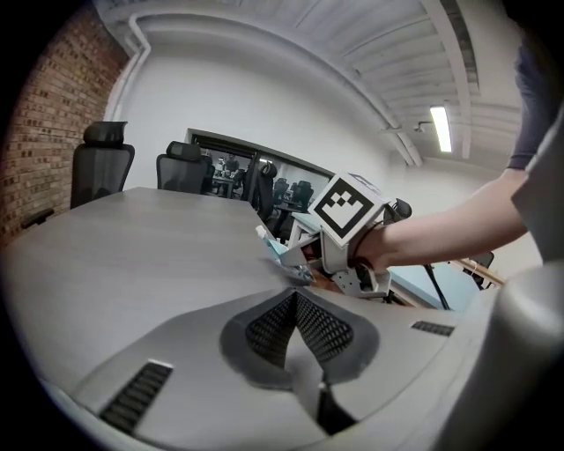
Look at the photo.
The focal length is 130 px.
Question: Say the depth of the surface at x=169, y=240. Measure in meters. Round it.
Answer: Approximately 0.25 m

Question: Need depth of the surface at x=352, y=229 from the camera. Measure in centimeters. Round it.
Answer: Approximately 13 cm

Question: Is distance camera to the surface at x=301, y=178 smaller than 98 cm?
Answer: Nope

